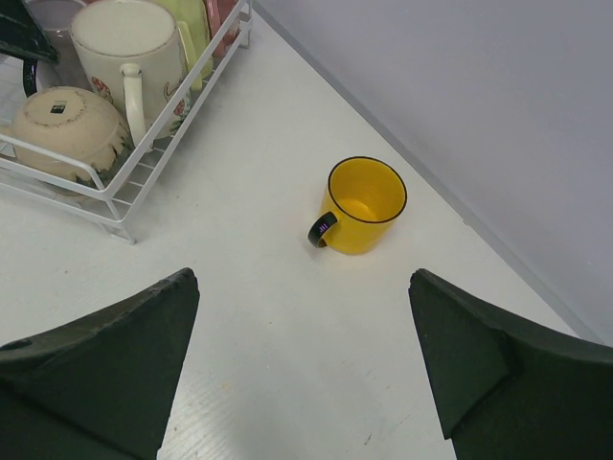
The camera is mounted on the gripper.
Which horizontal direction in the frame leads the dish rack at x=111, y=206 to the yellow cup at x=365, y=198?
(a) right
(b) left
a
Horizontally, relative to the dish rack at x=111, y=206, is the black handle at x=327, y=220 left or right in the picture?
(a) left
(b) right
b
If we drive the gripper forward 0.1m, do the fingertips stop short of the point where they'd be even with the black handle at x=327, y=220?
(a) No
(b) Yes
b
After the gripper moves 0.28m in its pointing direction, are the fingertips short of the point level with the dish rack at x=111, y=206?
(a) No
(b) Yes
a
